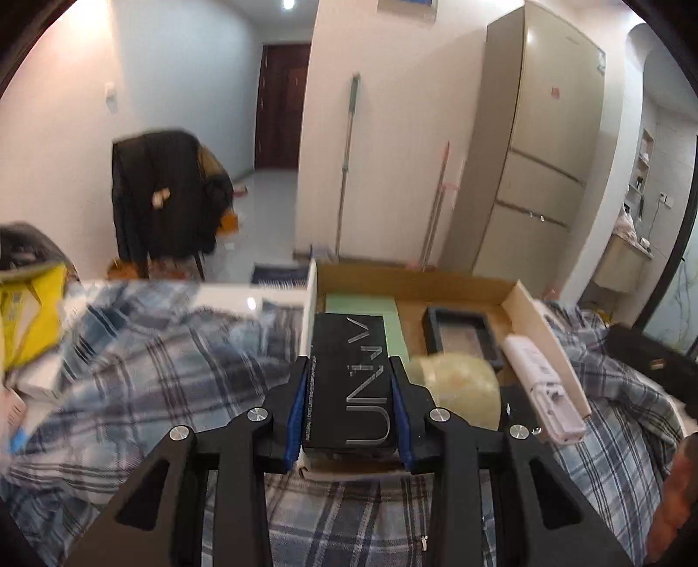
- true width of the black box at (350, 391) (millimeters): 32
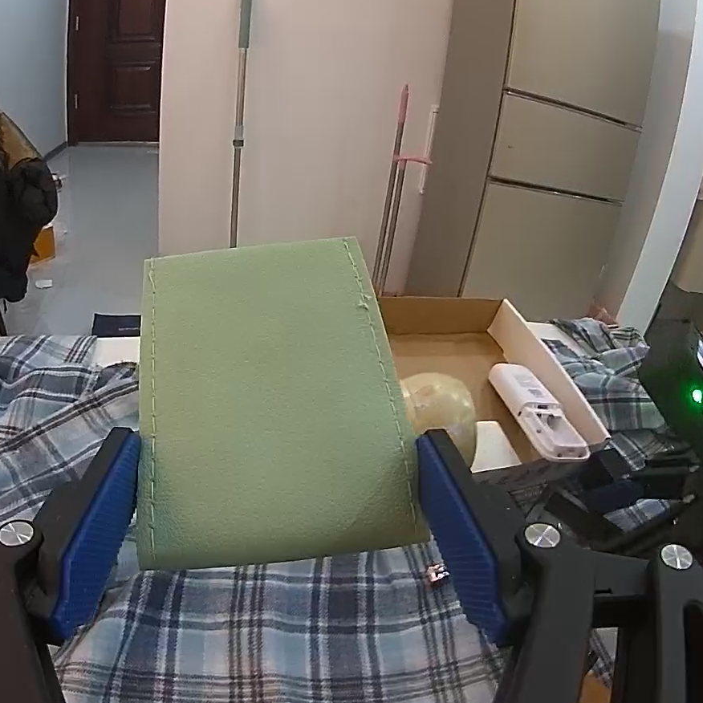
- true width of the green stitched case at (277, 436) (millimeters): 65
